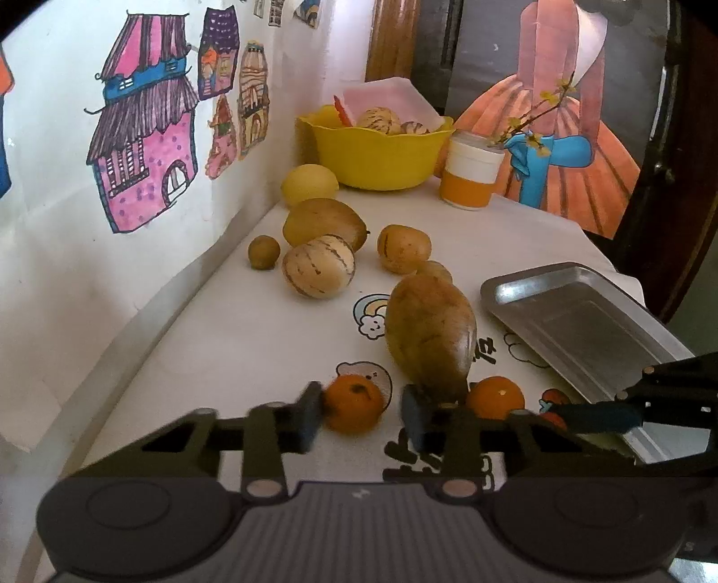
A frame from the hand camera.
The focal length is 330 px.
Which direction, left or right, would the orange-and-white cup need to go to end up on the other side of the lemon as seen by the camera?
left
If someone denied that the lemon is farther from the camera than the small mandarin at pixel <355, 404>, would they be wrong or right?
wrong
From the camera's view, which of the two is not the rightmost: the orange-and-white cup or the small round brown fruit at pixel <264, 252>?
the small round brown fruit
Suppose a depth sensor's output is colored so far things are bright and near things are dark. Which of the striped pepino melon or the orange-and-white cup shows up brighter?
the orange-and-white cup
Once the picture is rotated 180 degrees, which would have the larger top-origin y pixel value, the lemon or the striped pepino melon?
the lemon
